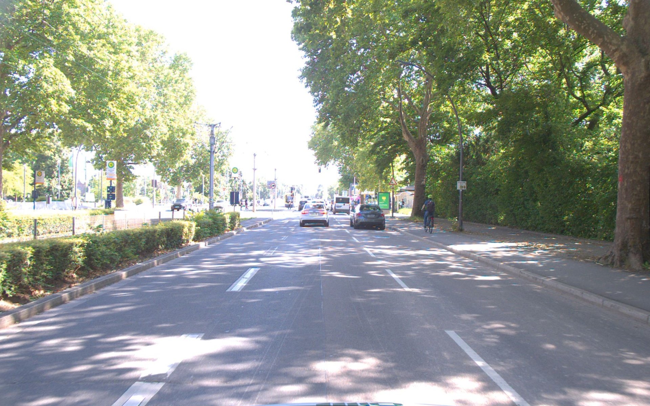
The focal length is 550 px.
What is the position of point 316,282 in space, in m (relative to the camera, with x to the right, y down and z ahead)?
(-0.27, 1.49, 10.41)

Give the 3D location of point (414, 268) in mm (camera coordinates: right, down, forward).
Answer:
(2061, 1595, 13303)

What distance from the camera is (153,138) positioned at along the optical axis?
63.1 meters

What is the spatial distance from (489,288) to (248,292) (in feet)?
14.7

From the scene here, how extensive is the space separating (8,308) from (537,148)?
21.3 m

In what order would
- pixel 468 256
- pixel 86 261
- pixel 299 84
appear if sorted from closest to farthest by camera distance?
pixel 86 261 → pixel 468 256 → pixel 299 84

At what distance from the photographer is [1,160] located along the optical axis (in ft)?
132

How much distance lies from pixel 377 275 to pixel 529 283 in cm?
317

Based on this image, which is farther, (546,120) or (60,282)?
(546,120)

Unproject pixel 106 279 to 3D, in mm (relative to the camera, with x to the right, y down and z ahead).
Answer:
(-4233, 1439, 10320)

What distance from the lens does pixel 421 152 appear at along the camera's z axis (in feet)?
132

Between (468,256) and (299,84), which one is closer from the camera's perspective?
(468,256)

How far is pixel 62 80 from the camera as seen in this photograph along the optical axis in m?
34.7

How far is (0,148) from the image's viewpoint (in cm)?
3996

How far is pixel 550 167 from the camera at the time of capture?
77.5ft

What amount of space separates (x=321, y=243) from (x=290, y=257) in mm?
5305

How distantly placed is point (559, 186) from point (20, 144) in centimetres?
3848

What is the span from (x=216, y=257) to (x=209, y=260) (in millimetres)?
534

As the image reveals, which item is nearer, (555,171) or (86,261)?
(86,261)

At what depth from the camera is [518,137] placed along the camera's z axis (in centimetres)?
2523

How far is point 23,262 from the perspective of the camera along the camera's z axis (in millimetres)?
8279

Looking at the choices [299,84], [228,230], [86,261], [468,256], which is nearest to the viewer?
[86,261]

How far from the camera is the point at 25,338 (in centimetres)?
631
